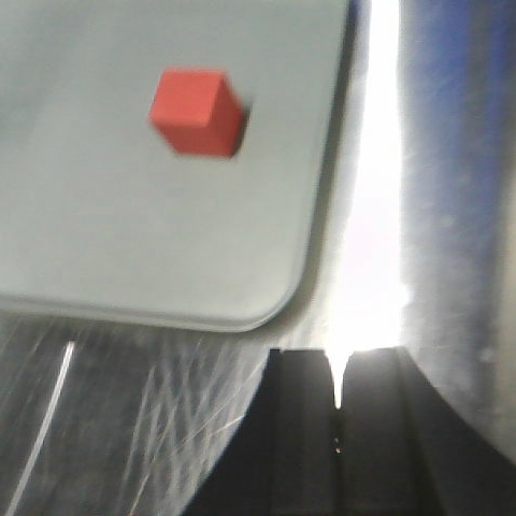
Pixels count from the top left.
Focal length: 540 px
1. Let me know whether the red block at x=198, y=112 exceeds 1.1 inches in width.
Yes
